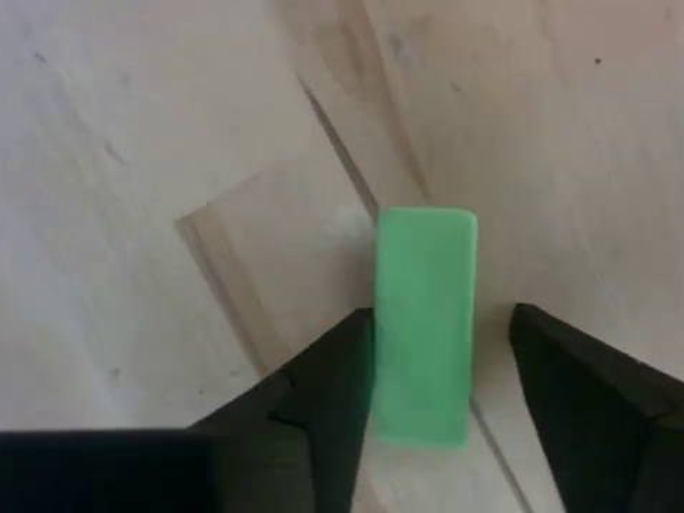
To grasp the bright green block at (426, 235), the gripper must open about 2 cm.
The estimated depth of the bright green block at (426, 235) from the camera is 9 cm.
The span of the bright green block at (426, 235) along its longest direction is 5 cm.
